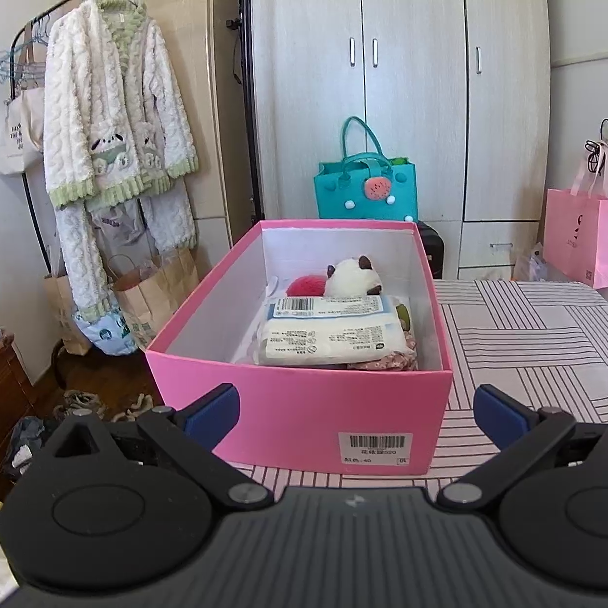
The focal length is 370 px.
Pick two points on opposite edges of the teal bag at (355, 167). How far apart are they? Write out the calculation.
Real size ≈ 28.6 cm
Edge pixels: (319, 166), (415, 170)
Size in the image = sqrt((415 - 319)^2 + (170 - 166)^2) = 96 px
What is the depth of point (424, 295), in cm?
33.1
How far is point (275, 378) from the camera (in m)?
0.212
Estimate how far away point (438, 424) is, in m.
0.224
